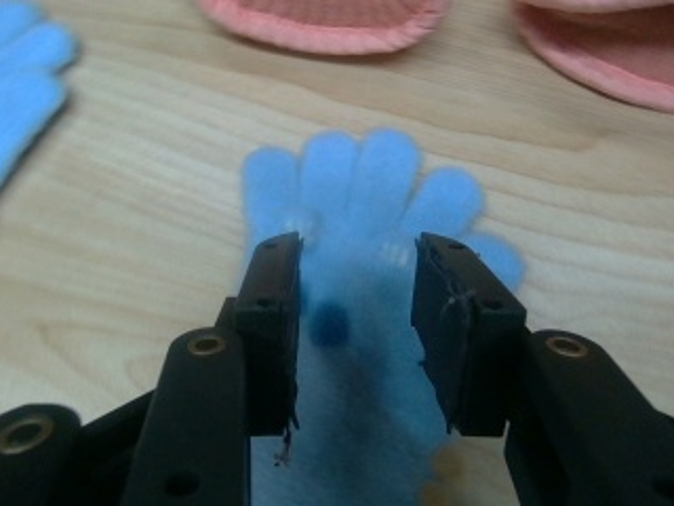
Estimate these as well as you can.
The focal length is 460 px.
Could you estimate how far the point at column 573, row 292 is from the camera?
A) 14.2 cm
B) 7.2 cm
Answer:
A) 14.2 cm
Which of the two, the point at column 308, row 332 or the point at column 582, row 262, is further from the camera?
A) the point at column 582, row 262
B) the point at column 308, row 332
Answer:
A) the point at column 582, row 262
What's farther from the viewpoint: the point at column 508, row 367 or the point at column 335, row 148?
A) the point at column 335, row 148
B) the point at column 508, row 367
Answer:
A) the point at column 335, row 148
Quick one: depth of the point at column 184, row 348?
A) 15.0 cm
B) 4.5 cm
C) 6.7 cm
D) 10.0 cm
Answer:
C) 6.7 cm
